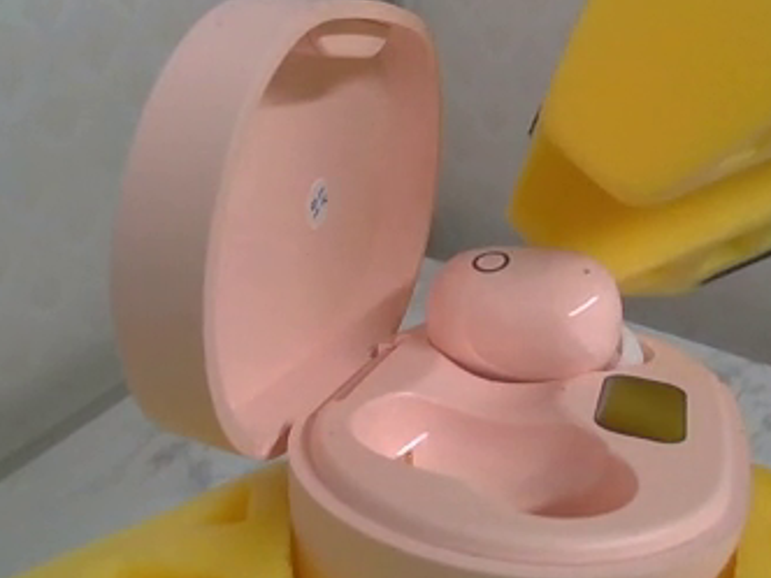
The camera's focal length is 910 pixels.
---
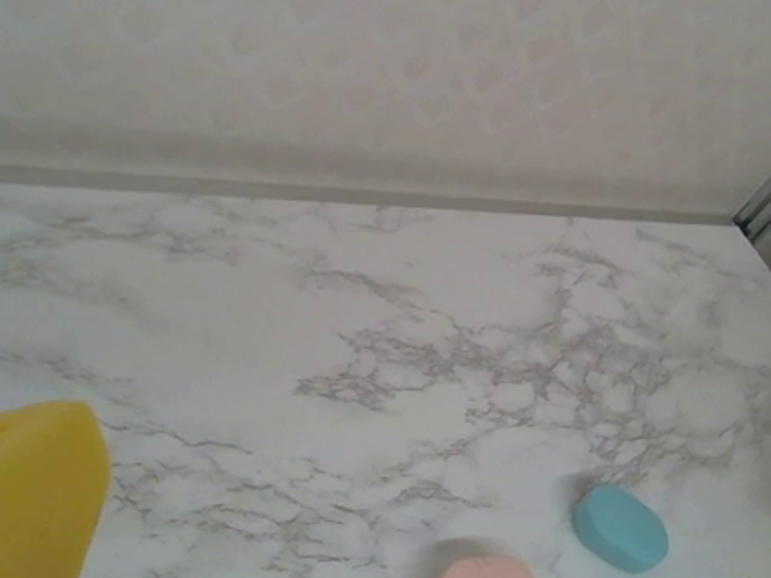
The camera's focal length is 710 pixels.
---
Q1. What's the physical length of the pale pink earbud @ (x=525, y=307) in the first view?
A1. around 2.1 centimetres

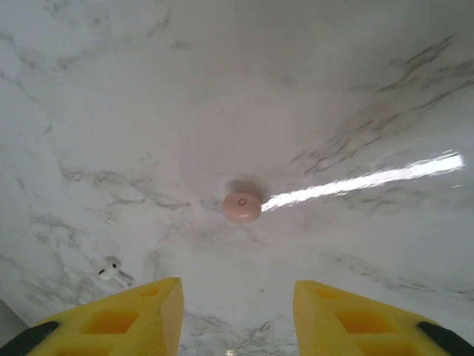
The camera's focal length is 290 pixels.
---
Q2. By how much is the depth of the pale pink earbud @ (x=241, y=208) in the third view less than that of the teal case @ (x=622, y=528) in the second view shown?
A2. 28.3 centimetres

